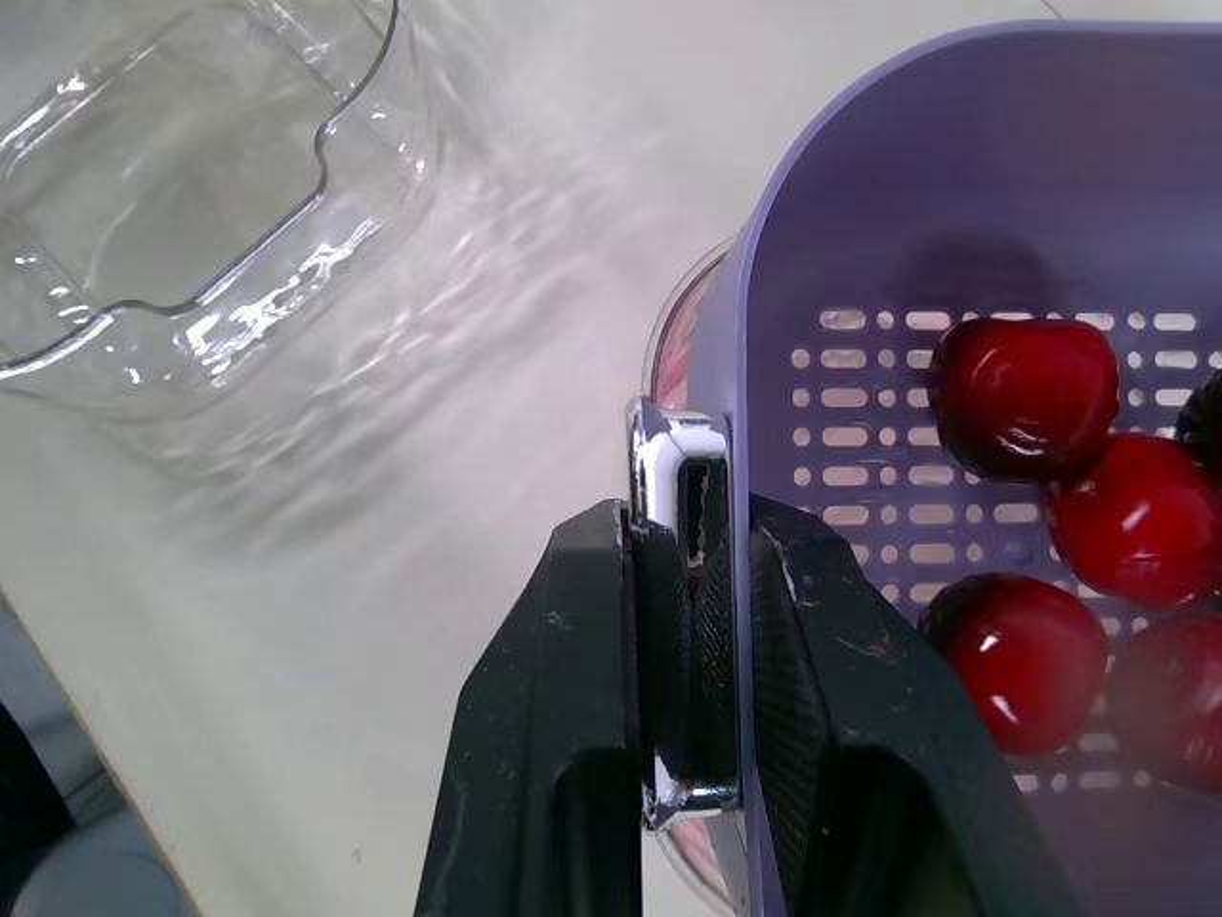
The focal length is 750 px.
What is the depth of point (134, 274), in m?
0.243
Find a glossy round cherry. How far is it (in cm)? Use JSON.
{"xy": [1024, 392], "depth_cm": 12.9}
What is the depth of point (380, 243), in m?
0.244
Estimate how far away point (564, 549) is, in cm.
8.1
